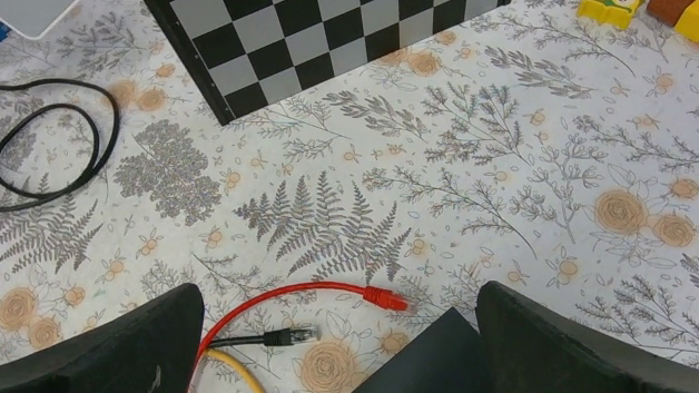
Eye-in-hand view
Prompt: From the camera, how far is the floral cloth near 554,155? A rough figure will do. Don't use digits.
Response: Forty-one centimetres.

Prompt: Camera view: the floral cloth near 554,155 left or right of the gripper?
Response: Right.

